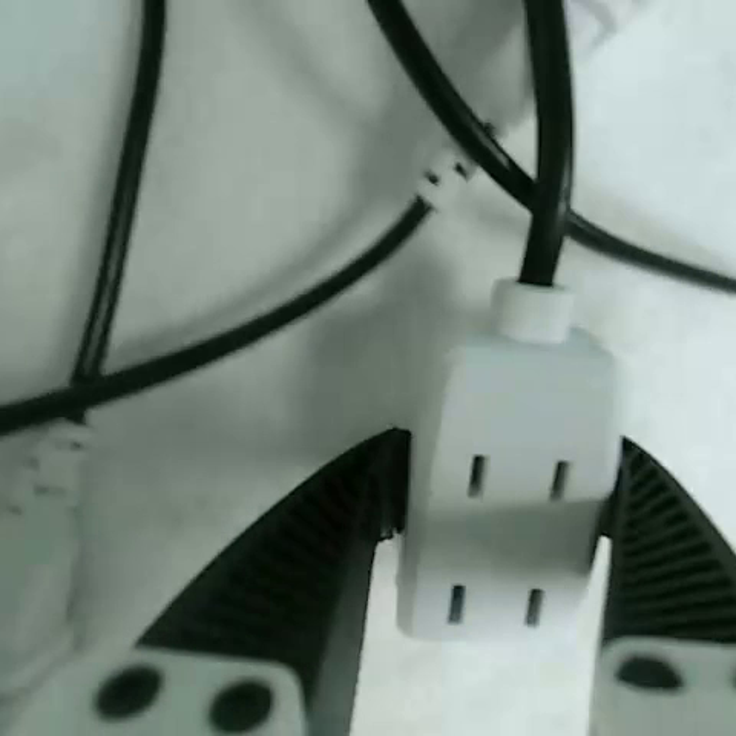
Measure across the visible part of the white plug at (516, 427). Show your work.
True size ≈ 5.8 cm
Edge pixels: (496, 635), (531, 287)
Size in the image = √((531 − 496)² + (635 − 287)²) = 350 px
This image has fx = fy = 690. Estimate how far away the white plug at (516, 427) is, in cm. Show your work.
Distance from the camera = focal length × true size ÷ size in the image = 690 × 5.8 ÷ 350 = 11.4 cm
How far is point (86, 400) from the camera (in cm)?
12.2
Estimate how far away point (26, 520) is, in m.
0.126
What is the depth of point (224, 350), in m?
0.125
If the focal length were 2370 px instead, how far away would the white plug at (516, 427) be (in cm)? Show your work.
Distance from the camera = focal length × true size ÷ size in the image = 2370 × 5.8 ÷ 350 = 39.3 cm
